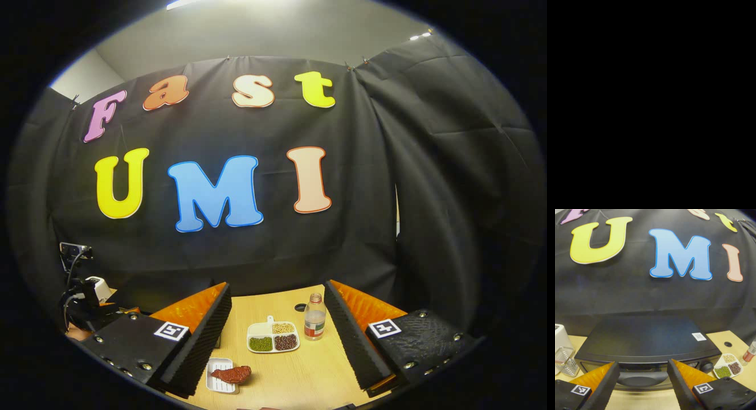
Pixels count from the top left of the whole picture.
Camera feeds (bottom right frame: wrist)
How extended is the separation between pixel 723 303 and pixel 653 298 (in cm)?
43.3

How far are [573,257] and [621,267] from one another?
26.4cm

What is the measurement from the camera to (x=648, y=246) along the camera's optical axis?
0.412 meters

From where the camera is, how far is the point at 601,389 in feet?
0.192

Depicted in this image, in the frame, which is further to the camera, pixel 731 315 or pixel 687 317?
pixel 731 315

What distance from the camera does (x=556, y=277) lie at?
1.196ft

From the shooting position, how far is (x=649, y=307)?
0.519 m

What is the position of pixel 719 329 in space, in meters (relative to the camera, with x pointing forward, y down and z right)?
(0.666, 0.157, 0.469)

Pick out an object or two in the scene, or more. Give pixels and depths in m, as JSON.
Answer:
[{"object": "closed black electric oven", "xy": [647, 341], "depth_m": 0.250}]

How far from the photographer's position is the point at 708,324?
0.622 m

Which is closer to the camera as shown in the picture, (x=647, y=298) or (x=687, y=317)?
(x=687, y=317)

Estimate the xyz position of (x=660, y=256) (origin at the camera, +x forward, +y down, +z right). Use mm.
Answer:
(438, -270, 30)

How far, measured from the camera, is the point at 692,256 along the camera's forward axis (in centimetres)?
45.5

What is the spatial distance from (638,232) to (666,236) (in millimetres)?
130

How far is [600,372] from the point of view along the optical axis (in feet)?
0.302

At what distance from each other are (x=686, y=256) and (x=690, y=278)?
0.130 m

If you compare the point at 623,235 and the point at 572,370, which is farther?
the point at 623,235

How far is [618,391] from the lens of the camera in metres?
0.235
